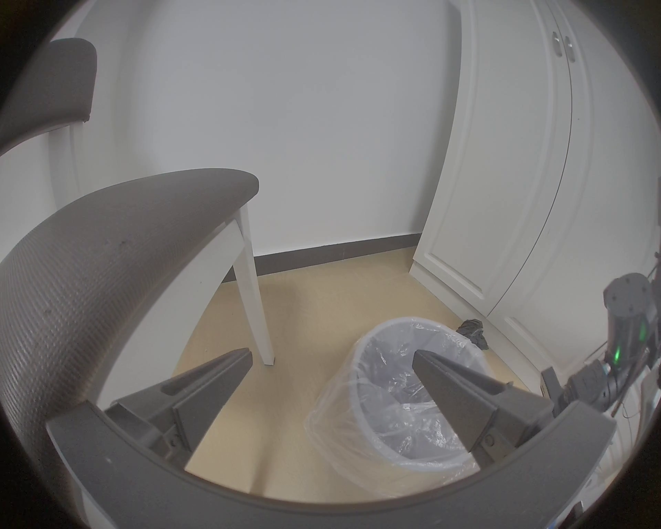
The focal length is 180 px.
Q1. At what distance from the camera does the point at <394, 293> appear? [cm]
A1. approximately 69 cm

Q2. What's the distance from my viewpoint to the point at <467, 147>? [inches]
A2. approximately 17 in

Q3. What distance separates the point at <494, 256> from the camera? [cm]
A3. approximately 45 cm

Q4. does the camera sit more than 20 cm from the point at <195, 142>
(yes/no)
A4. yes

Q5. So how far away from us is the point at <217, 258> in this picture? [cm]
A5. approximately 15 cm

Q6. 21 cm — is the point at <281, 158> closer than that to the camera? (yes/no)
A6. no

